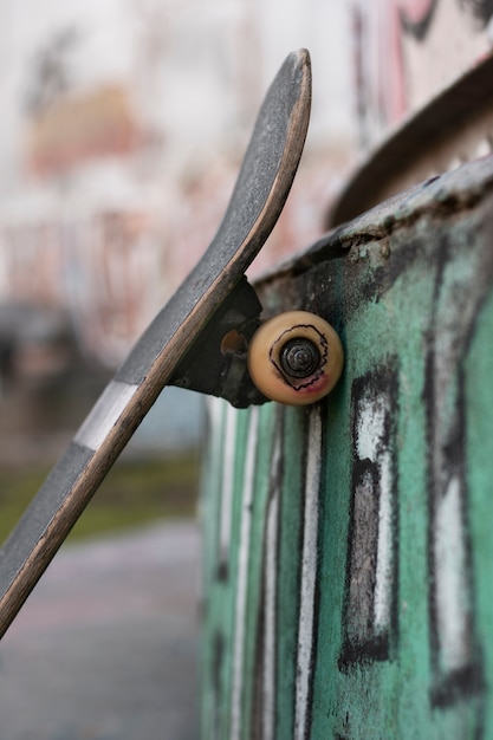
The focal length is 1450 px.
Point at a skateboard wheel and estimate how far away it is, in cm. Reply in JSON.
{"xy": [296, 358], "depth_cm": 80.2}
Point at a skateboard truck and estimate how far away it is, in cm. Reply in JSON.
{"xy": [261, 355], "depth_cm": 80.9}
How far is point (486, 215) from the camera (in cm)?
67.9
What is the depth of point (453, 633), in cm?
69.3
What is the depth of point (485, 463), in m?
0.682
